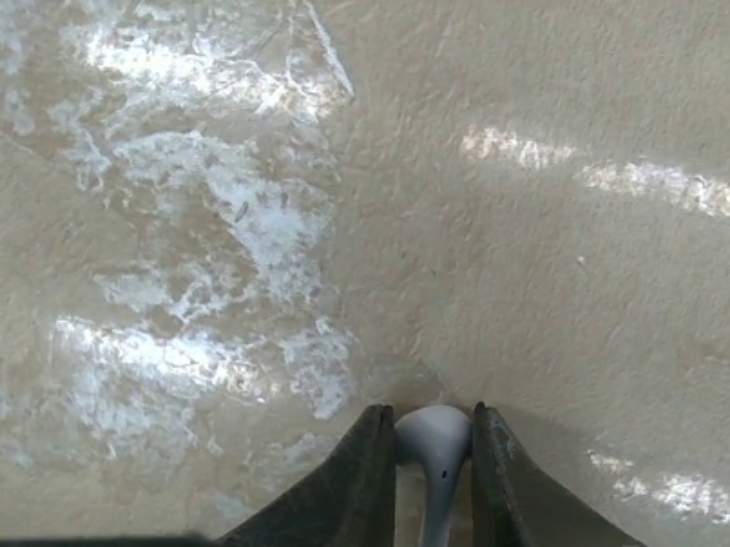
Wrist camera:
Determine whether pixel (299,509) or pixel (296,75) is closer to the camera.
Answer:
Pixel (299,509)
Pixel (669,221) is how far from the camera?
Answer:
0.139 m
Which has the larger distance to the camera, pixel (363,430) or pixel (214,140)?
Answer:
Pixel (214,140)
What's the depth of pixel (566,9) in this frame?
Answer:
0.141 m
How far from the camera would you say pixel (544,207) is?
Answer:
0.144 m
